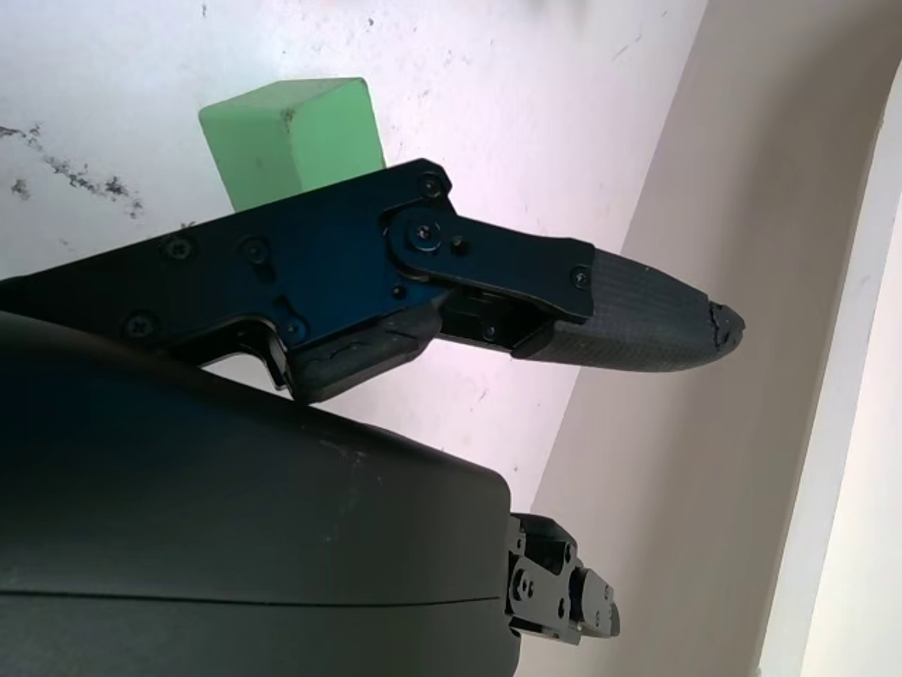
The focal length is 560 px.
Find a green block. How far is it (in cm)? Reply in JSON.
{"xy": [283, 140], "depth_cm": 19.7}
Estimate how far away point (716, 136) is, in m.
0.859
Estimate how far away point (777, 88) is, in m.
0.888
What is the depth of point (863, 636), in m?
0.640
